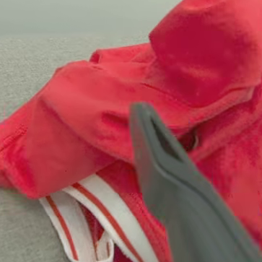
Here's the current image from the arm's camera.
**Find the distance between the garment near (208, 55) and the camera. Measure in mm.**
149 mm.

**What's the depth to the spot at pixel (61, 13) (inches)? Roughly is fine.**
28 in.

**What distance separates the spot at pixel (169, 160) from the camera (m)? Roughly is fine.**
0.09 m.

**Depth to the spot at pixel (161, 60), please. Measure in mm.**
162 mm.

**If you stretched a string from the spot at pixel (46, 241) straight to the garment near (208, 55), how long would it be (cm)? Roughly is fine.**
13 cm.

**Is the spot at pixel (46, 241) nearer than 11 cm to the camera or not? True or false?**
False.

